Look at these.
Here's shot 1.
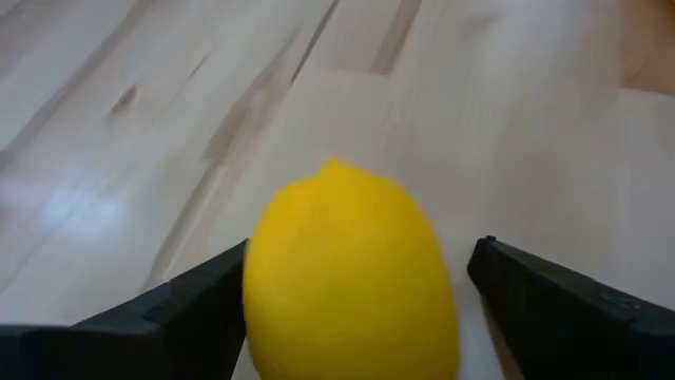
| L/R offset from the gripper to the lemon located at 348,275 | left: 0.8 centimetres |
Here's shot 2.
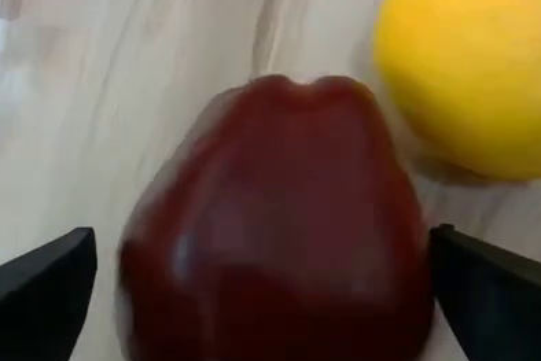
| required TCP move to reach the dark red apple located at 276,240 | right: 0.1 centimetres, up: 1.0 centimetres, back: 1.5 centimetres |
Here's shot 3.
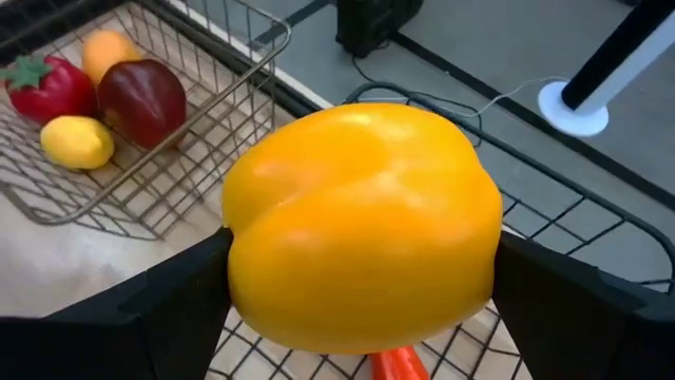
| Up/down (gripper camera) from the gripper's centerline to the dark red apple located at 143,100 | up |
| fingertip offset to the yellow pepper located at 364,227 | left: 0.4 centimetres, up: 1.8 centimetres, back: 2.3 centimetres |
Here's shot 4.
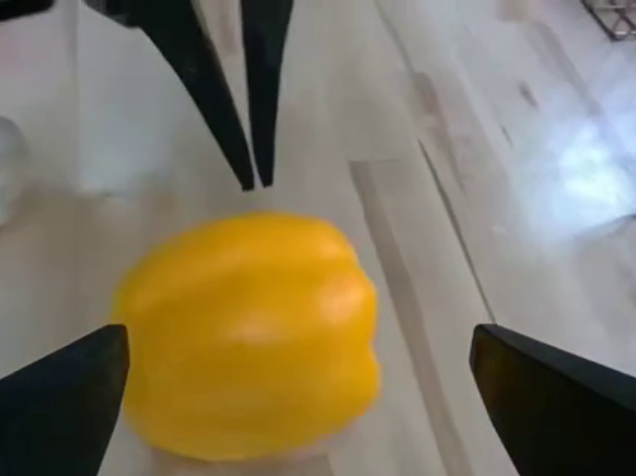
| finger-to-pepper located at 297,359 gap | 2.2 centimetres |
